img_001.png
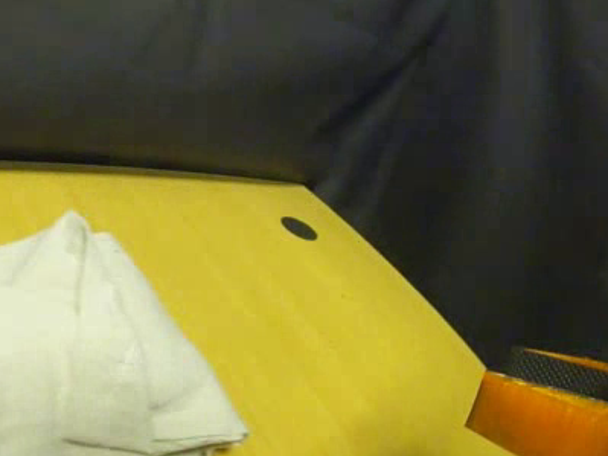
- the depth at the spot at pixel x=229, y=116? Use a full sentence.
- The spot at pixel x=229, y=116 lies at roughly 58.6 cm from the camera.
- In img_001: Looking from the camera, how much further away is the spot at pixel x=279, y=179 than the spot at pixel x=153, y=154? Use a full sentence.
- The spot at pixel x=279, y=179 is farther from the camera than the spot at pixel x=153, y=154 by 16.5 cm.
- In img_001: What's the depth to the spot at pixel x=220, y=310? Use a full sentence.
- Looking through the camera, the spot at pixel x=220, y=310 is about 40.4 cm away.
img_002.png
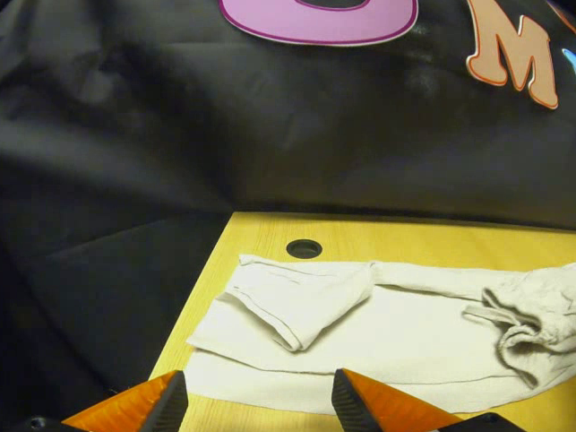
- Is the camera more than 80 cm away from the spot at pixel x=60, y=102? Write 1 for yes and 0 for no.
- 0
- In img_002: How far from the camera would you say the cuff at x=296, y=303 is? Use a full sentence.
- From the lens, the cuff at x=296, y=303 is about 29.4 cm away.
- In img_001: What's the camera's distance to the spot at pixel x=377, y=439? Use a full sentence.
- The distance between the lens and the spot at pixel x=377, y=439 is 36.5 cm.
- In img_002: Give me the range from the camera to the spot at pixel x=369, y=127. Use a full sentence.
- In camera coordinates, the spot at pixel x=369, y=127 has a depth of 42.6 cm.
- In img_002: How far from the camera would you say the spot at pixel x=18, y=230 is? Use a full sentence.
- Measured from the camera, the spot at pixel x=18, y=230 is 32.4 cm away.
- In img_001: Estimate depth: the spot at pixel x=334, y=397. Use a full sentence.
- Relative to the camera, the spot at pixel x=334, y=397 sits at a depth of 38.1 cm.
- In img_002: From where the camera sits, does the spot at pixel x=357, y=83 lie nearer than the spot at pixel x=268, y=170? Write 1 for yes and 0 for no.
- 1
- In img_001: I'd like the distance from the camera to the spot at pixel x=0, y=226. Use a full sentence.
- The photo places the spot at pixel x=0, y=226 at a depth of 35.5 cm.
